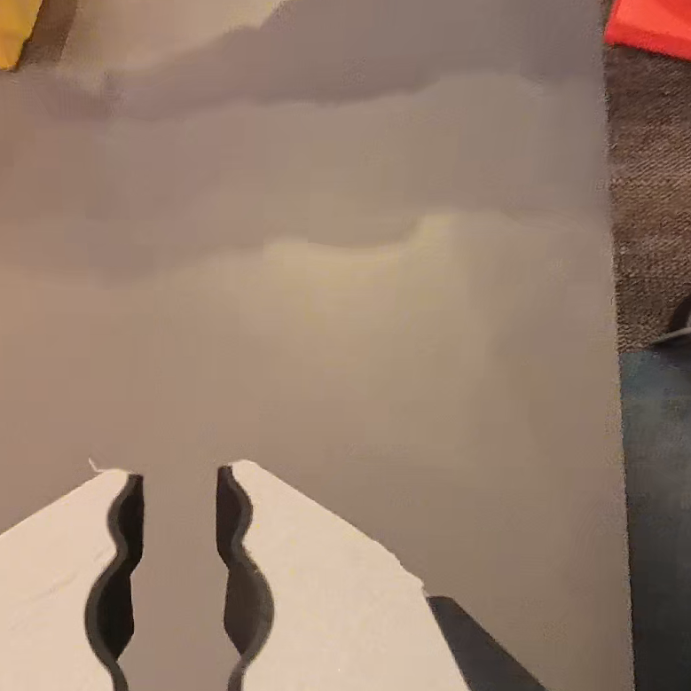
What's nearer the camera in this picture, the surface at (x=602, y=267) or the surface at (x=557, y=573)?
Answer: the surface at (x=557, y=573)
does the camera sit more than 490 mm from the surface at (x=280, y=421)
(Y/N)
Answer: N
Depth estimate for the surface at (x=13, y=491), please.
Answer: around 280 mm
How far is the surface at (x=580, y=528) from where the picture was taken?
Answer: around 302 mm
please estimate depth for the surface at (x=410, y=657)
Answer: around 82 mm
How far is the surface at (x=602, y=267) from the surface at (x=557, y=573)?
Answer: around 141 mm
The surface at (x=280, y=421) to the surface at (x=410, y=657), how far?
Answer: around 232 mm
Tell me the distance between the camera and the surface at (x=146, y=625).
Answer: around 259 mm
